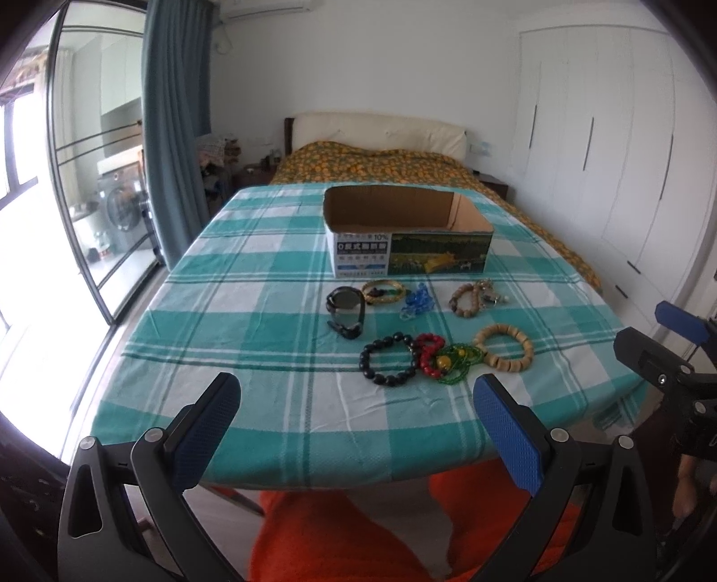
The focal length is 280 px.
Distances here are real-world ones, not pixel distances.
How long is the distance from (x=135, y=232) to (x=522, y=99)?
3.913m

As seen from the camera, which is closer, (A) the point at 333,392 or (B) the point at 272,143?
(A) the point at 333,392

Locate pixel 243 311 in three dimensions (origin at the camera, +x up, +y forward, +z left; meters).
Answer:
(-0.021, 0.365, 0.158)

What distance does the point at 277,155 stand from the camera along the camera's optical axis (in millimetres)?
2353

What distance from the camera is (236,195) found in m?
0.790

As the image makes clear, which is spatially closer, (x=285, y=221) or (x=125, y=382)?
(x=125, y=382)

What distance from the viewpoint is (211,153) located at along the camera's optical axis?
1.888 meters

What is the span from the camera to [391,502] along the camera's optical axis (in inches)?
28.46

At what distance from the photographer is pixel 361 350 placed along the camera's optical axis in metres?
0.322

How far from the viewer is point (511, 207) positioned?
66.04 inches

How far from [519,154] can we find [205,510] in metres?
3.556

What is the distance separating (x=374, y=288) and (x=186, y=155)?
73.72 inches

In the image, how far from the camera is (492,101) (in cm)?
206.1

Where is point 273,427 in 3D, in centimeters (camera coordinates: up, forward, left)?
(-12.6, 23.7, 8.0)

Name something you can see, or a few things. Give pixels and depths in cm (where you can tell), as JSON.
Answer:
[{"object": "red bead bracelet", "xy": [429, 354]}, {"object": "green bead string", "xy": [457, 365]}, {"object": "gold bangle", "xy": [383, 291]}, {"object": "teal checked tablecloth", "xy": [251, 323], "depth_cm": 34.9}, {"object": "black watch", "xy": [346, 309], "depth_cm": 35.8}, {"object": "brown bead bracelet", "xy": [468, 300]}]

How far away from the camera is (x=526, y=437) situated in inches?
2.58

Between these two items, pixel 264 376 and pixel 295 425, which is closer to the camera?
pixel 295 425

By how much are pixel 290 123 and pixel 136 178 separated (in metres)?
1.461
